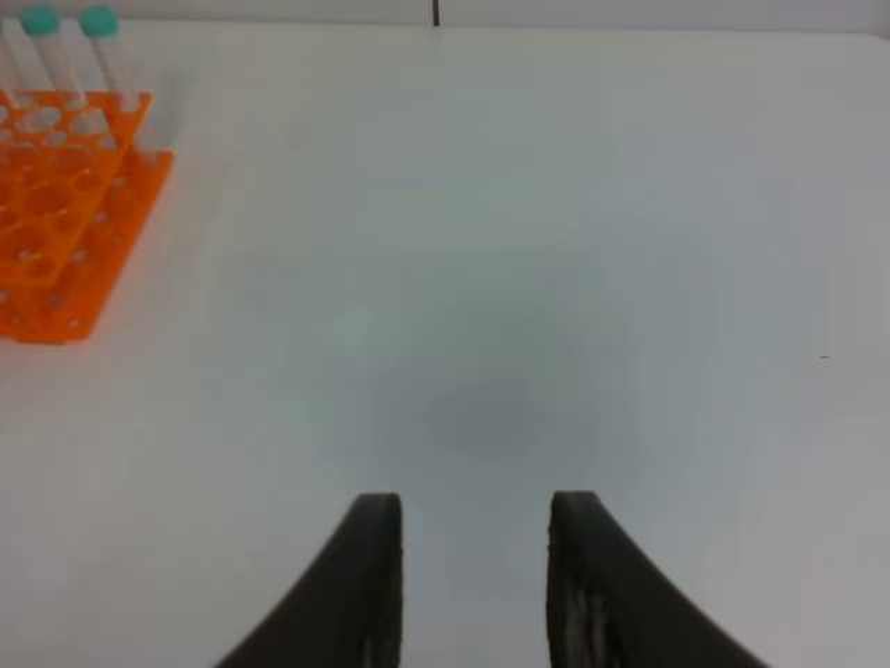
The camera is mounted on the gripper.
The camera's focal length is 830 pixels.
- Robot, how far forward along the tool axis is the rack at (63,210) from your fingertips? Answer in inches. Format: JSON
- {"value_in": 13.0}
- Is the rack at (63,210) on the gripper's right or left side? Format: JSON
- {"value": "left"}
